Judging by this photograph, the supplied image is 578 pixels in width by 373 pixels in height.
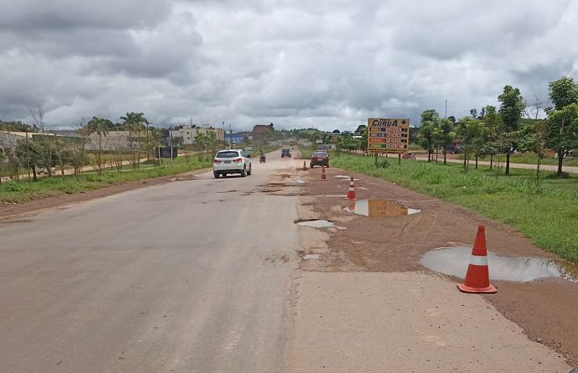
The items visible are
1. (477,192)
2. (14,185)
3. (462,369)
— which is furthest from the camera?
(14,185)

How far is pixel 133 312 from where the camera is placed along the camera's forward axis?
4707 mm

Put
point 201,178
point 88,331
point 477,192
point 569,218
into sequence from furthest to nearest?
point 201,178, point 477,192, point 569,218, point 88,331

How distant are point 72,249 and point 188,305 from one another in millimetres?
3902

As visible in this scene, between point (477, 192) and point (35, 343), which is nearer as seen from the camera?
point (35, 343)

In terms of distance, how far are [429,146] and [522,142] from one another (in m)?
26.2

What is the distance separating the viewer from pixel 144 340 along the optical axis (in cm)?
402

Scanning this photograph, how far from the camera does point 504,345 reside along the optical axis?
3.86m

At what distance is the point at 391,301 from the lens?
5.00 metres

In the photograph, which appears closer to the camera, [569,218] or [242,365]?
[242,365]

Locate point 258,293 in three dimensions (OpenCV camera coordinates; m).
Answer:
(-0.37, 1.29, 5.32)

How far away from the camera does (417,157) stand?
7669 cm

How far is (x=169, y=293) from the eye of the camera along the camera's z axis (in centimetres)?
534

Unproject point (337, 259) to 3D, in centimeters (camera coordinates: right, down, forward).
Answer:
(76, 115, 698)

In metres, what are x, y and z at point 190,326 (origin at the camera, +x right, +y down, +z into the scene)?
(-0.97, 1.37, 4.33)

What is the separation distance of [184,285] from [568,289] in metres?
4.82

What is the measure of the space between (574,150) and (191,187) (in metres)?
18.6

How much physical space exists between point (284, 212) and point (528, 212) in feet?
19.8

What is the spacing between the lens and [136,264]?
668cm

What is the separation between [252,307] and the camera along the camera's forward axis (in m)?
4.86

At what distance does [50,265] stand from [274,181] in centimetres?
1707

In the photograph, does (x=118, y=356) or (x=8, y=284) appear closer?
(x=118, y=356)

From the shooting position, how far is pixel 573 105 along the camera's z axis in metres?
19.2
